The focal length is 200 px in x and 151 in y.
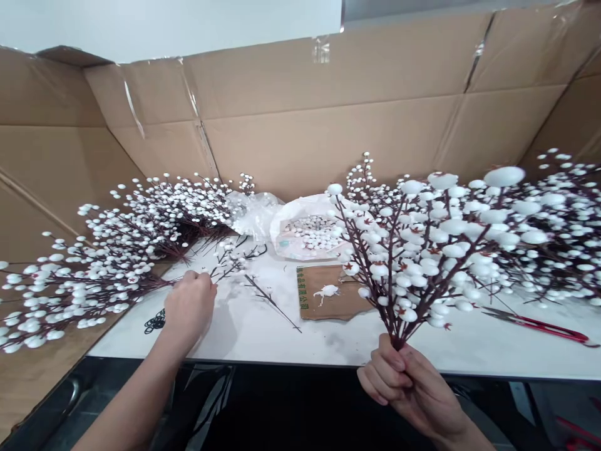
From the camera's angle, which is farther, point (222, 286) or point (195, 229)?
point (195, 229)

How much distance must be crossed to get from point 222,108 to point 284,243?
1.727 ft

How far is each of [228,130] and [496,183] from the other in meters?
0.66

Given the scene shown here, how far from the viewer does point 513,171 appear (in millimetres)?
125

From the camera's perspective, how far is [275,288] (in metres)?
0.41

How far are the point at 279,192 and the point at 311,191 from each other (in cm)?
11.7

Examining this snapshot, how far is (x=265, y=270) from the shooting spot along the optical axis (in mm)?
467

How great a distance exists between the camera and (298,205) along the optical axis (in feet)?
1.68

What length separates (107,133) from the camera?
1.776 ft

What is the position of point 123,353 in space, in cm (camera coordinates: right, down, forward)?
(-27.9, 26.7, 28.5)

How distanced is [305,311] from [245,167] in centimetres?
59.0

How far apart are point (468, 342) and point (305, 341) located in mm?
247

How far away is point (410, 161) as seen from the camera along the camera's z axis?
0.64 m

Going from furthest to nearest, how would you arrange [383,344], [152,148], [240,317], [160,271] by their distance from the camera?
[152,148] > [160,271] > [240,317] > [383,344]

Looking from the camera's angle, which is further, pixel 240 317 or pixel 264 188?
pixel 264 188

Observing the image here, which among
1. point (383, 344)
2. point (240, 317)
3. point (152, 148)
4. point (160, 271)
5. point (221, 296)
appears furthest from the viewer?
point (152, 148)

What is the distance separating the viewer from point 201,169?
641mm

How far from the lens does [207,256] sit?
52.0 centimetres

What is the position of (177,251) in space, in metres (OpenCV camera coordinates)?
(-0.326, 0.092, 0.489)

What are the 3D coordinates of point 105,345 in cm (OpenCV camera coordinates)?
(-32.0, 26.1, 29.4)

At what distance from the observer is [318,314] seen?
350 millimetres

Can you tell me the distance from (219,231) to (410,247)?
1.948ft

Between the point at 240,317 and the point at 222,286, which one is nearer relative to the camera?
the point at 240,317
